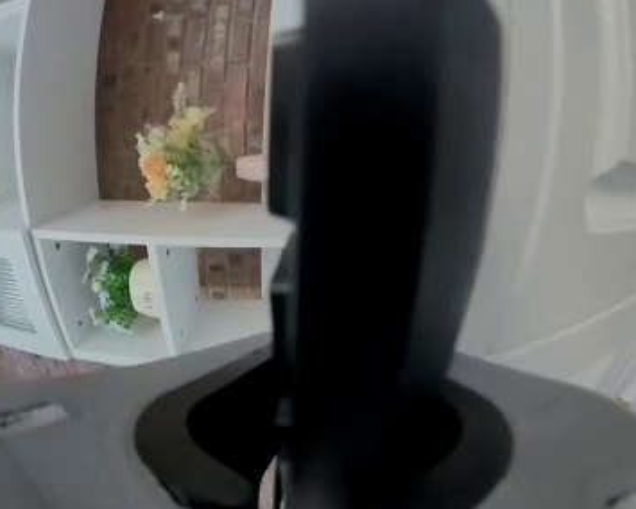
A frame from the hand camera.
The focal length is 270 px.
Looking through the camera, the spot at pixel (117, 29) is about 0.467m away.
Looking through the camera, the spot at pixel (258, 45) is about 0.556m away.
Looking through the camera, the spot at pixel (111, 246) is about 0.489m away.
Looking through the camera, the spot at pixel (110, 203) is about 0.556m away.
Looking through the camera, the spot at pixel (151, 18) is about 0.475m away.
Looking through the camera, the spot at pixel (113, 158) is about 0.610m away.
